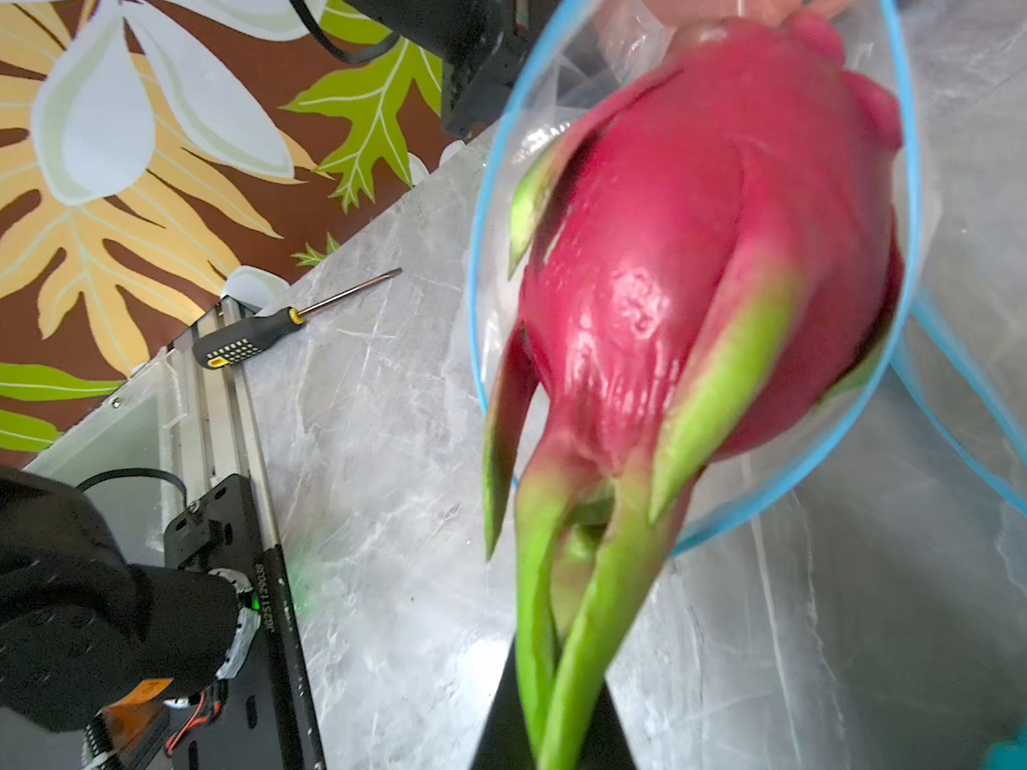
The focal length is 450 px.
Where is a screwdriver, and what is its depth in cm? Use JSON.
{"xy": [250, 336], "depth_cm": 37.9}
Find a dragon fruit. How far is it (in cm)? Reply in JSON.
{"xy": [702, 220], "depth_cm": 6.7}
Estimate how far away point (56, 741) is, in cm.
29.1
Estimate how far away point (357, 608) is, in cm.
26.5
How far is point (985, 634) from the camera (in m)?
0.17
